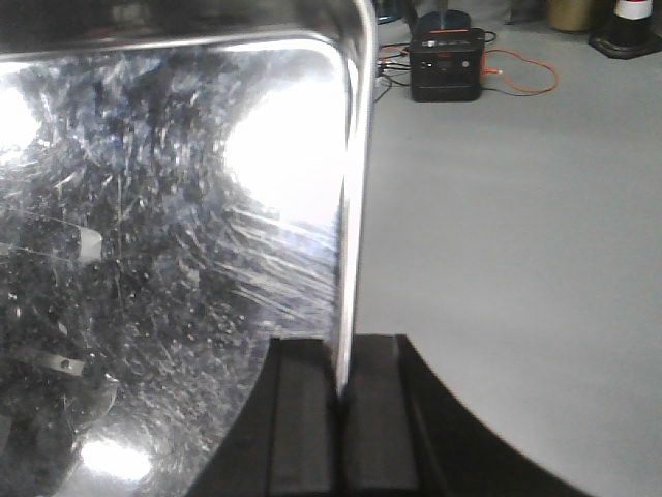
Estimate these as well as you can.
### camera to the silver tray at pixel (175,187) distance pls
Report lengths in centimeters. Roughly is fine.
17 centimeters.

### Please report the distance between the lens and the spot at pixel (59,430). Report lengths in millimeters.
185 millimeters.

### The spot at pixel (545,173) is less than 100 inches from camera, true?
Yes.

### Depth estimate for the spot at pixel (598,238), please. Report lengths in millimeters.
1530 millimeters.

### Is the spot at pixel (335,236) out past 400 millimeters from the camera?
No.

